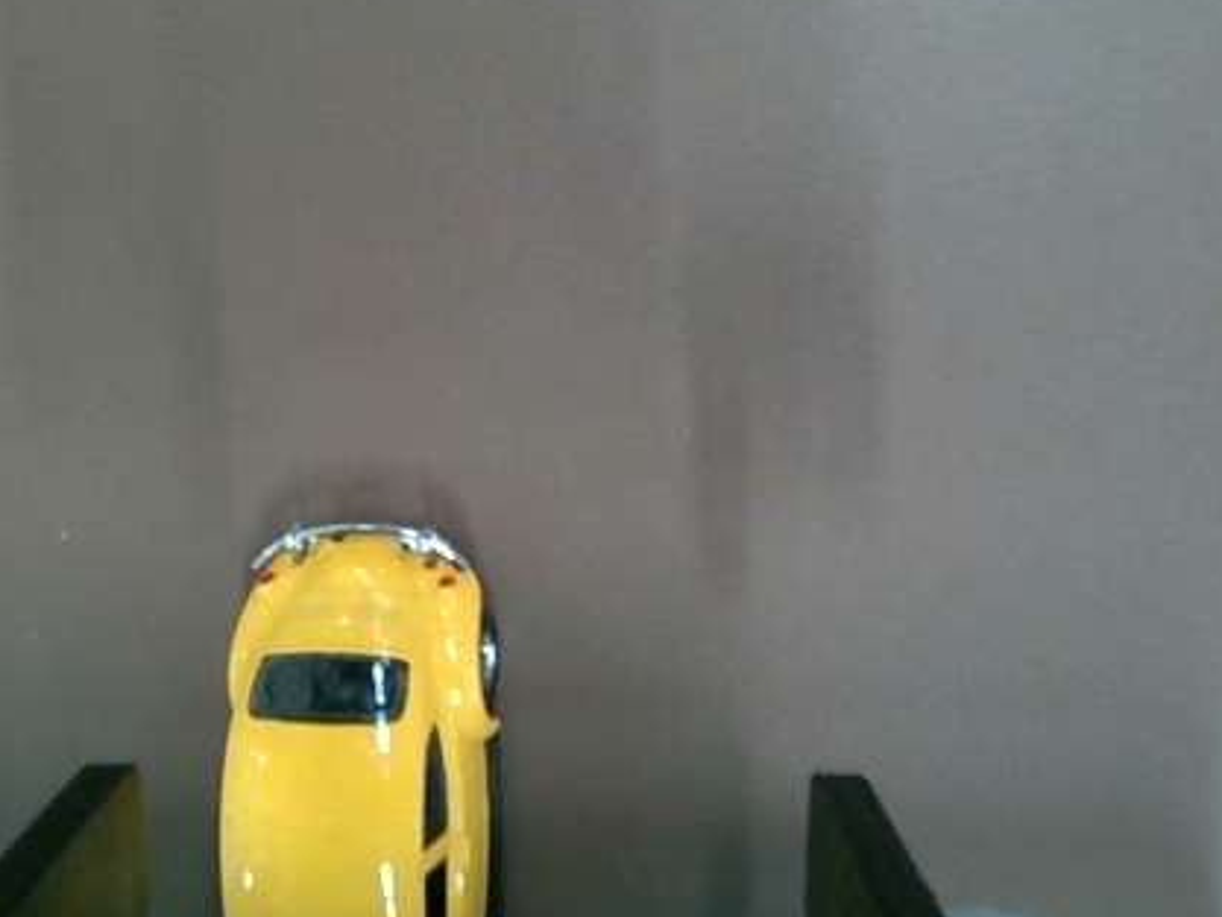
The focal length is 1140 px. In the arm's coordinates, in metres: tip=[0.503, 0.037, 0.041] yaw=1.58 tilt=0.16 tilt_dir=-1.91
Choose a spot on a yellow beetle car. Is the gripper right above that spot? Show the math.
Yellow beetle car: at (361, 877)
Where the gripper would land: (538, 689)
Error right in the image ≈ -0.022 m
Error up in the image ≈ -0.019 m
Image right, in the arm's axes = (cos(yaw), sin(yaw)) = (cos(1.58), sin(1.58)) = (-0.009, 1.000)
Image up, in the arm's axes = (-sin(yaw), cos(yaw)) = (-1.000, -0.009)
Move = error right · image right + error up · image up = -0.022 · (-0.009, 1.000) + (-0.019) · (-1.000, -0.009) = (0.019, -0.022) m
New position = tip + move = (0.503, 0.037) + (0.019, -0.022) = (0.522, 0.015) m
Distance to move = √(0.019² + (-0.022)²) = 0.029 m
Lined up (within 0.02 m)? 0.029 ≥ 0.02, so no
